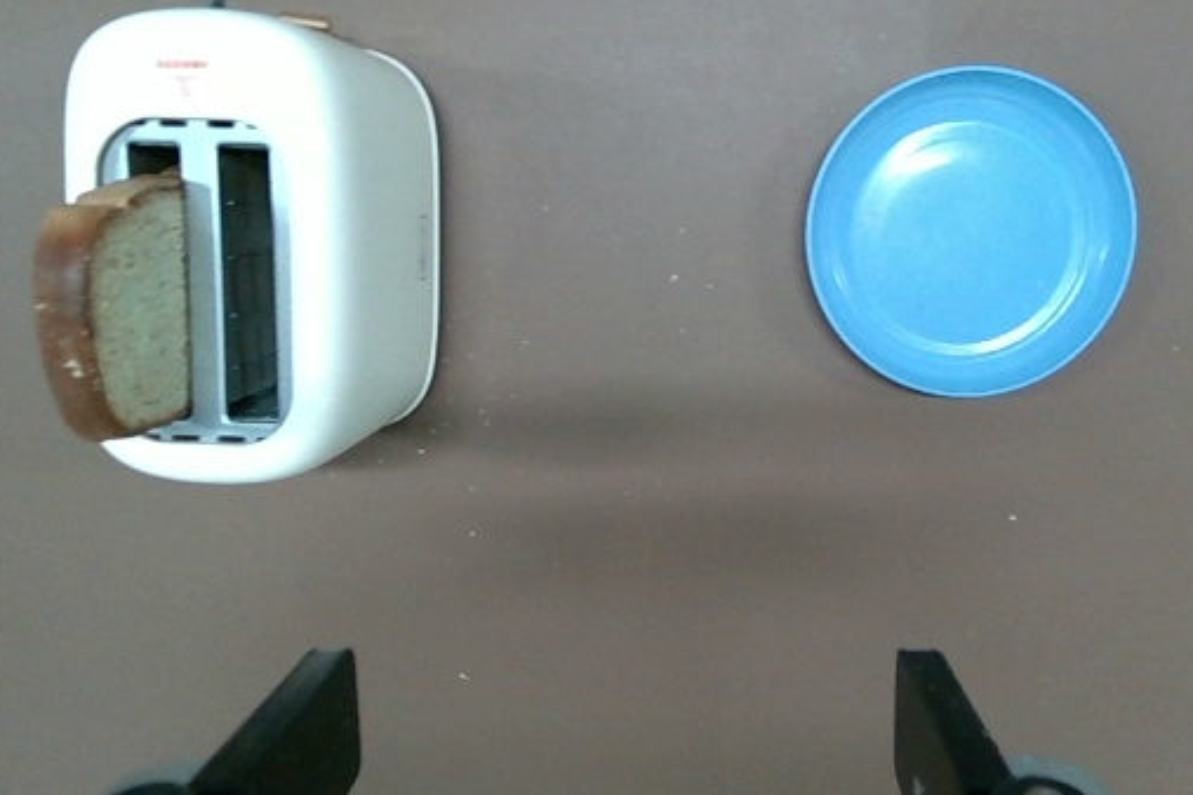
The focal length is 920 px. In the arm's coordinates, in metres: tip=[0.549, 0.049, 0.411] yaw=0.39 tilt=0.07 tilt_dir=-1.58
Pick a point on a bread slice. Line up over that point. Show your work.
Bread slice: pixel (111, 252)
Spot straight below the gripper: (690, 317)
Offset right in the image ≈ -0.225 m
Offset up in the image ≈ 0.063 m
Image right, in the arm's axes = (cos(yaw), sin(yaw)) = (cos(0.39), sin(0.39)) = (0.925, 0.380)
Image up, in the arm's axes = (-sin(yaw), cos(yaw)) = (-0.380, 0.925)
Move = offset right × image right + offset up × image up = -0.225 × (0.925, 0.380) + 0.063 × (-0.380, 0.925) = (-0.232, -0.027) m
New position = tip + move = (0.549, 0.049) + (-0.232, -0.027) = (0.317, 0.022) m
Length of the move = √((-0.232)² + (-0.027)²) = 0.234 m
Lined up to begin with (within 0.02 m)? 0.234 ≥ 0.02, so no
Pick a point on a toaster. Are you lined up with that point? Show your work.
Toaster: pixel (300, 142)
Spot straight below the gripper: (690, 317)
Offset right in the image ≈ -0.171 m
Offset up in the image ≈ 0.108 m
Image right, in the arm's axes = (cos(yaw), sin(yaw)) = (cos(0.39), sin(0.39)) = (0.925, 0.380)
Image up, in the arm's axes = (-sin(yaw), cos(yaw)) = (-0.380, 0.925)
Move = offset right × image right + offset up × image up = -0.171 × (0.925, 0.380) + 0.108 × (-0.380, 0.925) = (-0.199, 0.035) m
New position = tip + move = (0.549, 0.049) + (-0.199, 0.035) = (0.350, 0.084) m
Length of the move = √((-0.199)² + 0.035²) = 0.202 m
Lined up (within 0.02 m)? 0.202 ≥ 0.02, so no
